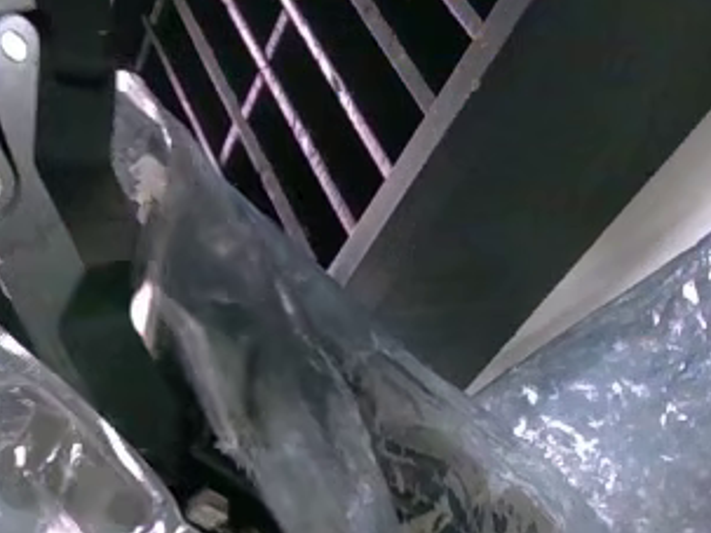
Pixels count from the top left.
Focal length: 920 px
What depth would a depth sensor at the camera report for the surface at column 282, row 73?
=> Its depth is about 20.1 inches.
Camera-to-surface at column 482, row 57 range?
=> The camera is 13.6 inches from the surface at column 482, row 57.
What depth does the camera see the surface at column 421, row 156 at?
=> The camera is 14.6 inches from the surface at column 421, row 156.
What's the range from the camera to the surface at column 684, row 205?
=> Maybe 17.3 inches.
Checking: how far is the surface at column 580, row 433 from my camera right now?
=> 18.7 inches or so.
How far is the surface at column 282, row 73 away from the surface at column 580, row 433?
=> About 9.8 inches.
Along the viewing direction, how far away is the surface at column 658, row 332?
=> Looks like 17.4 inches.
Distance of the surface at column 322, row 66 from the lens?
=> 18.6 inches or so.
